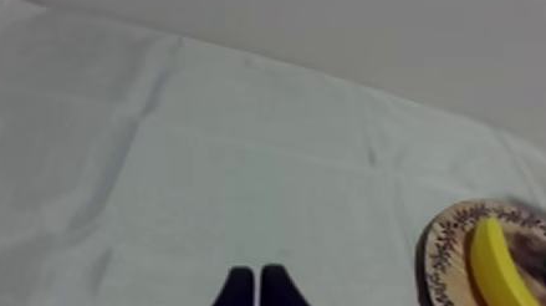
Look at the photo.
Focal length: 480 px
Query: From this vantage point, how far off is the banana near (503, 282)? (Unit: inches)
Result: The camera is 15.4 inches from the banana near (503, 282).
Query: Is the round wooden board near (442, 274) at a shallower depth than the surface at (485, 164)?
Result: Yes
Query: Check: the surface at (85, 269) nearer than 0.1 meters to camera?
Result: No
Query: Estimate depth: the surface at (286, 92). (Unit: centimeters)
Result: Maybe 60.7 centimeters.
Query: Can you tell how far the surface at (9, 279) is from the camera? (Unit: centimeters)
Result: Approximately 29.0 centimeters.
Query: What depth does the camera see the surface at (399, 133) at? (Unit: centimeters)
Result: 61.8 centimeters.
